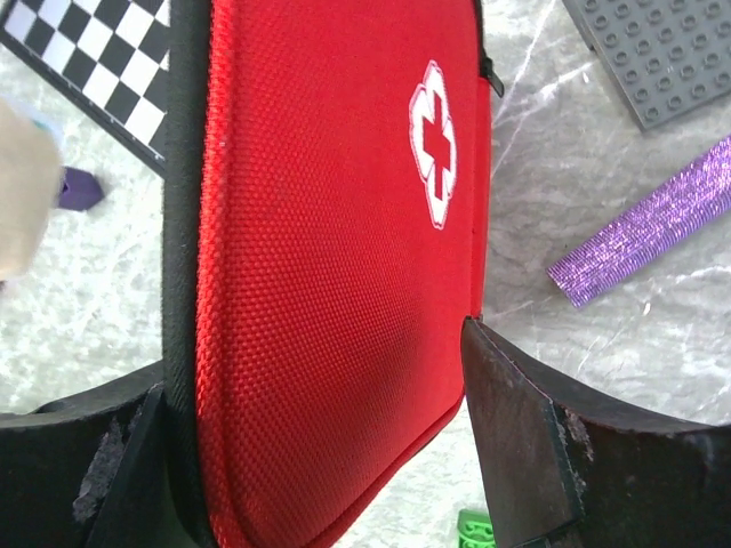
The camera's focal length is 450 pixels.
How far are the gripper fingertips from the purple block at (82, 193)? Report lengths in millimeters. A rough figure will do.
Answer:
439 millimetres
From the tips of the fingers, how far is it to the purple strap at (697, 194)? Report lengths in millimeters. A rough figure will do.
Answer:
276 millimetres
